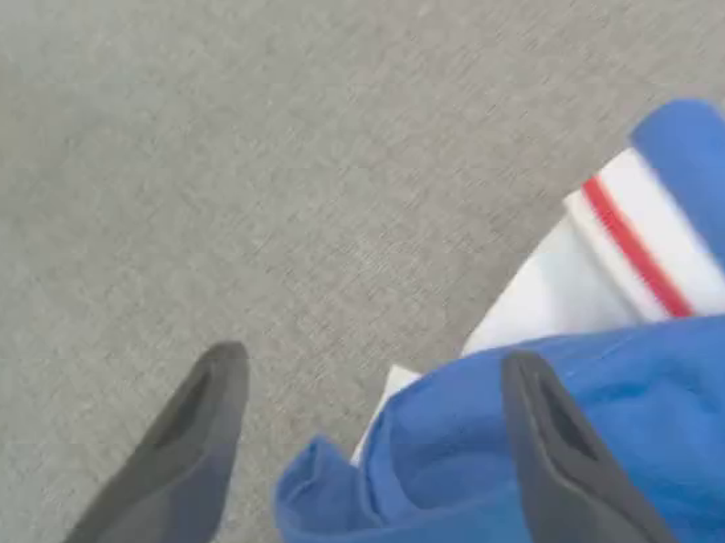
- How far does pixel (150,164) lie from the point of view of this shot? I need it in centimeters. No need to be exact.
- 23 cm
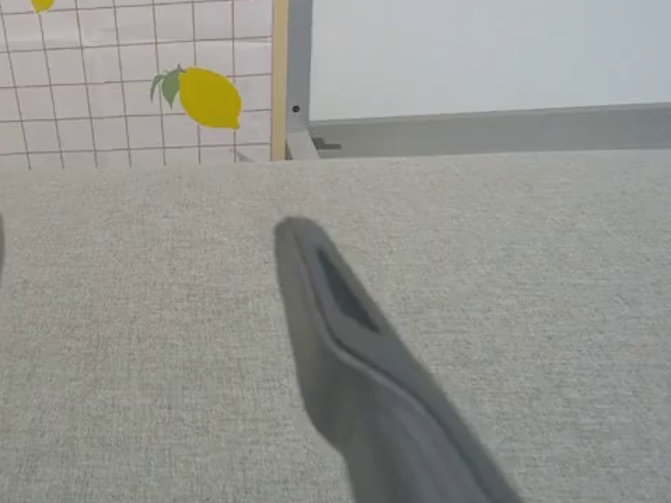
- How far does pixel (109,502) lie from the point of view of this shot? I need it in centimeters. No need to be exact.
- 21 cm
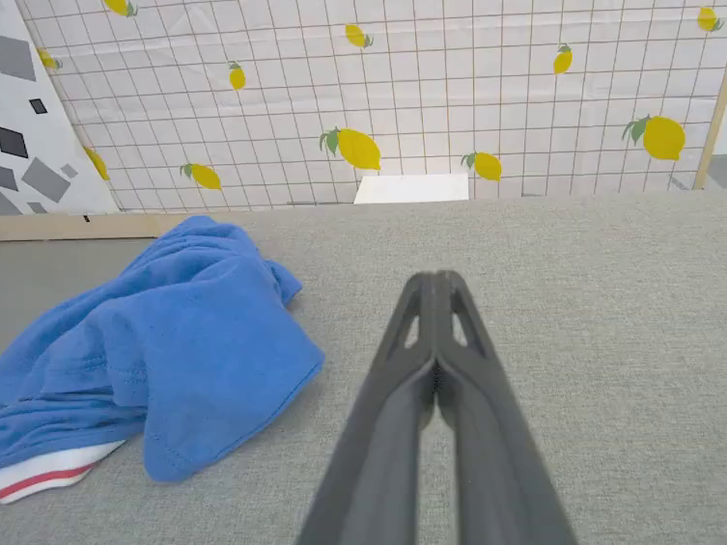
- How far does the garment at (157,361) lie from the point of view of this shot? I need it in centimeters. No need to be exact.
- 24 cm
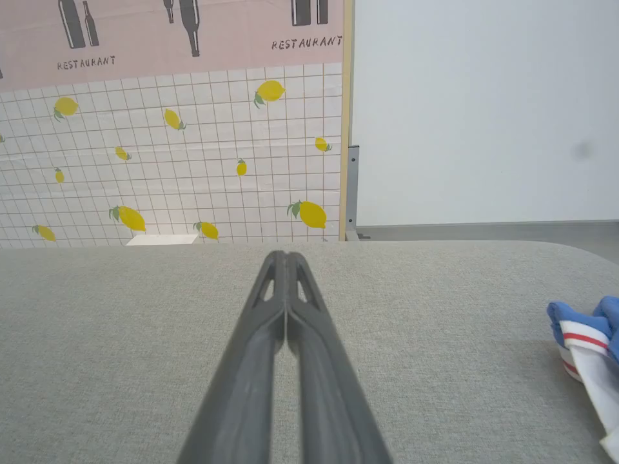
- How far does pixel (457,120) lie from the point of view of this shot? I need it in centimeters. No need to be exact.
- 98 cm
